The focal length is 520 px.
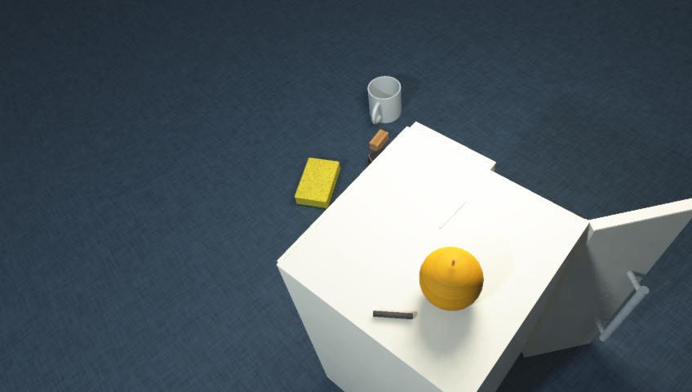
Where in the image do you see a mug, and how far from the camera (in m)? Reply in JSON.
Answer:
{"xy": [386, 106], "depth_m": 1.204}

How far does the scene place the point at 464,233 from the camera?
56.8cm

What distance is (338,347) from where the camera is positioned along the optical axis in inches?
26.06

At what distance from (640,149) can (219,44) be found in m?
1.116

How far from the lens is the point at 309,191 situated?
3.649 ft

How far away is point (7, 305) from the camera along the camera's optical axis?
1.065 meters

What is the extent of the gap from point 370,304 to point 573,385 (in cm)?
52.9

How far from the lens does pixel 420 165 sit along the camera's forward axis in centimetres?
62.8

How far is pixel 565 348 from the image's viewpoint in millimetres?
897

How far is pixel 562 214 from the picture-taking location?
569 mm

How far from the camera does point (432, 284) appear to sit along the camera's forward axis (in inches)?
19.15

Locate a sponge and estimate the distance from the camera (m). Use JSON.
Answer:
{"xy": [317, 183], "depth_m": 1.123}

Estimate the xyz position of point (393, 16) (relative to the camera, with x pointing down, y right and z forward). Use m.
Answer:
(-0.511, 0.136, 1.481)

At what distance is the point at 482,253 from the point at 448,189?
8.9 cm

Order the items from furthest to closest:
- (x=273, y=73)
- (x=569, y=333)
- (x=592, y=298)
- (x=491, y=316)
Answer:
(x=273, y=73), (x=569, y=333), (x=592, y=298), (x=491, y=316)

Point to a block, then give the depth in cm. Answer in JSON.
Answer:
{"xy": [379, 140], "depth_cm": 119.1}

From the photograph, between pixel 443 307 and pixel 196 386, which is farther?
pixel 196 386

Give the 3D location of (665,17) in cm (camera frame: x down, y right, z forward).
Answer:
(-46.8, 83.9, 136.2)

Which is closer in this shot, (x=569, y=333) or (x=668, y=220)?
(x=668, y=220)

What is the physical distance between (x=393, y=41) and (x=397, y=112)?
28.8 cm
